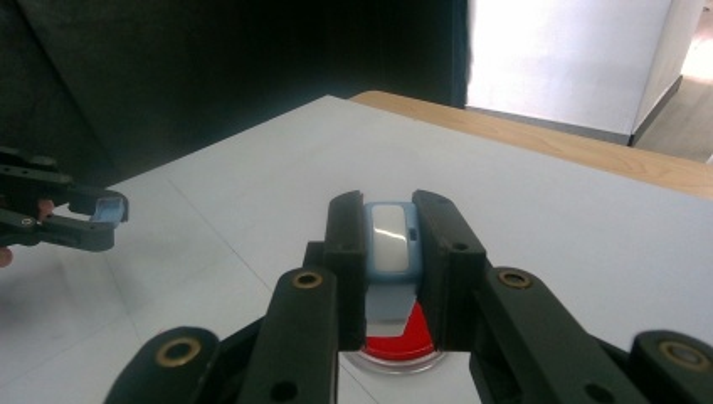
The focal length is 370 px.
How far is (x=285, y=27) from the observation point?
1.23 metres

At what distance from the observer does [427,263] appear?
0.08 metres

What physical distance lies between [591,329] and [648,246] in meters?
0.09

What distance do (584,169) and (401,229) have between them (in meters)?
0.34

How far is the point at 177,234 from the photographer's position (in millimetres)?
360

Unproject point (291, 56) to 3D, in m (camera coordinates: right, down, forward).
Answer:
(-0.224, -0.508, 1.279)

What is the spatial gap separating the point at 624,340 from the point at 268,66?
1256 millimetres

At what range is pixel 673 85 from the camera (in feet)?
5.55

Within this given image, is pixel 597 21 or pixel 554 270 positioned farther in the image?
pixel 597 21

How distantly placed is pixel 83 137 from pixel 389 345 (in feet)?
3.83

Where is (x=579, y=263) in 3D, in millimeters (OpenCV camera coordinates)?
(160, 44, 260)

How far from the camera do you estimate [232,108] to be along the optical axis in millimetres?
1234

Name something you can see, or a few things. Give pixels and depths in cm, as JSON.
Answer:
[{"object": "blue stamp", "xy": [390, 244], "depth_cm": 8.8}]

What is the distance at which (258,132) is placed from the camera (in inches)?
21.28

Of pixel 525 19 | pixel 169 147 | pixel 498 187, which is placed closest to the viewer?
pixel 498 187

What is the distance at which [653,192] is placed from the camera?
1.009ft

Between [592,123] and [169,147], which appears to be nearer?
[169,147]

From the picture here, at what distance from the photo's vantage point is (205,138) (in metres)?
1.23
